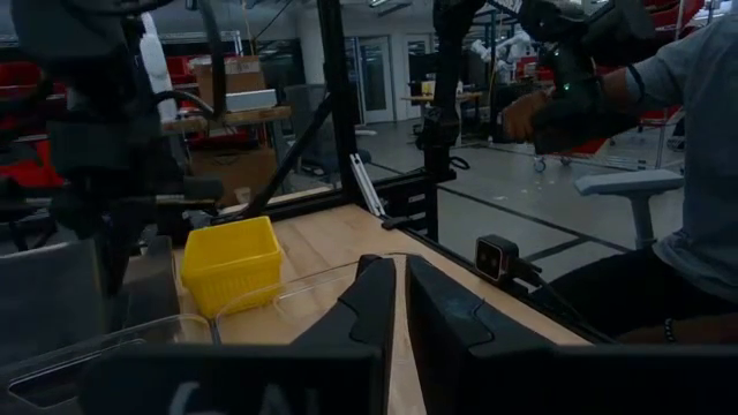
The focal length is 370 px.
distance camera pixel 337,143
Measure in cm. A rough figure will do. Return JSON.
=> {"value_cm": 81}
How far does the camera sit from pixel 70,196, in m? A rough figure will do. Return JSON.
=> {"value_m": 0.30}
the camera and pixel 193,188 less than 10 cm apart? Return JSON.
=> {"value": false}
